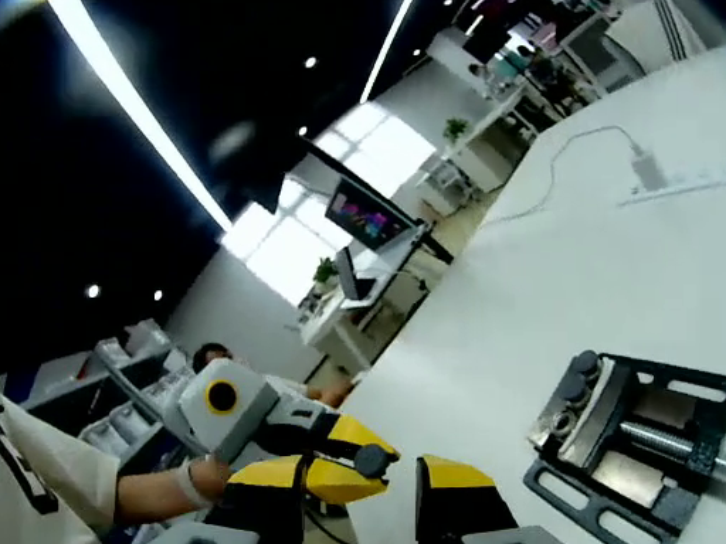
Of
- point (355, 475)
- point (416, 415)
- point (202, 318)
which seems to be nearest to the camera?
point (355, 475)

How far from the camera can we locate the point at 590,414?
14.3cm

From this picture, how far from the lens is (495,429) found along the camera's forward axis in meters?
0.253

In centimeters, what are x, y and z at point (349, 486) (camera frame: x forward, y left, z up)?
(12.7, 0.6, -11.1)

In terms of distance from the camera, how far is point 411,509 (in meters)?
0.243

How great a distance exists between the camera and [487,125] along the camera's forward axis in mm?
2934

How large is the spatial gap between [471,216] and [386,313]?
67.83 inches

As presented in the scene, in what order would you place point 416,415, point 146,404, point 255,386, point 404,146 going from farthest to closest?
1. point 404,146
2. point 146,404
3. point 416,415
4. point 255,386

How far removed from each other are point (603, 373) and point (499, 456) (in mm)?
130

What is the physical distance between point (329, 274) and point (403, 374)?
3108mm

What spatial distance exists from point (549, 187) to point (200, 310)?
15.199 ft

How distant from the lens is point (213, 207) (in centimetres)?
281.3

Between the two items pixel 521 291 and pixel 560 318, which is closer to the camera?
pixel 560 318

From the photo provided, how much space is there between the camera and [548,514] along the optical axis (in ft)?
0.440

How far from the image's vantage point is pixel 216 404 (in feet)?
0.616

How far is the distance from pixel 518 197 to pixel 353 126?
4.531 metres

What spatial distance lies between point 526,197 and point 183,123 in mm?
2506

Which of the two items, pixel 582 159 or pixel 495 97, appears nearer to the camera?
pixel 582 159

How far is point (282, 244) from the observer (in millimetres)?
4505

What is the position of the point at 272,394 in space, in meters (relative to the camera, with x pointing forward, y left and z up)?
(0.225, 0.074, -0.100)

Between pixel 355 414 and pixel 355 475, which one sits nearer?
pixel 355 475

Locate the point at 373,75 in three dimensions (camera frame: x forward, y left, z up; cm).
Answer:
(392.9, -19.3, 305.6)

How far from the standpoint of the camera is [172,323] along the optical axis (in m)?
4.027
